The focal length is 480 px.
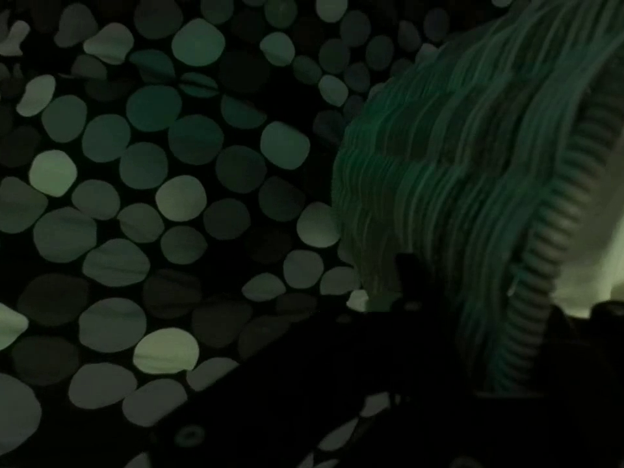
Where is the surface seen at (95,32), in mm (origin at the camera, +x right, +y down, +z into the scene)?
(-194, -182, 444)

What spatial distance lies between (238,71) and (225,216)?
128 mm

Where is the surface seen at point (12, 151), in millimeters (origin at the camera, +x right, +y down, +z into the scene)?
(-264, -73, 441)

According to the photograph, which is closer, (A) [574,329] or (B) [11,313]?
(A) [574,329]

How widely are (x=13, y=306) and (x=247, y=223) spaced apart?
0.211m

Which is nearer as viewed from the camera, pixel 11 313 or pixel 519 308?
pixel 519 308

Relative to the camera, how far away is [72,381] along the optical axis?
0.443 metres

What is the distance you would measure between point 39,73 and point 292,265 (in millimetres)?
288

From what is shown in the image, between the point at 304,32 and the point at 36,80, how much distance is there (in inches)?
9.61

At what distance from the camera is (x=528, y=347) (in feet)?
0.321

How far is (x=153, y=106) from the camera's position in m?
0.416

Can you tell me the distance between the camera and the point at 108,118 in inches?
16.49

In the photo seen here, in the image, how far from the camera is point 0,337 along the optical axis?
0.427 meters

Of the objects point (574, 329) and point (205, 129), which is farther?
point (205, 129)

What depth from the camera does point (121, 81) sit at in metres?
0.427

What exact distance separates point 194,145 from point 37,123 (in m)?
0.141

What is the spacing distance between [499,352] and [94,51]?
0.453m

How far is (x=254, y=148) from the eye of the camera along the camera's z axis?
1.396ft

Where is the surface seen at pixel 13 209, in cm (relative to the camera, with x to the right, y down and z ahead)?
(-26.0, -2.1, 43.6)

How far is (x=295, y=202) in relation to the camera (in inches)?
17.33

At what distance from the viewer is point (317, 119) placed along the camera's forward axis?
43.4 cm
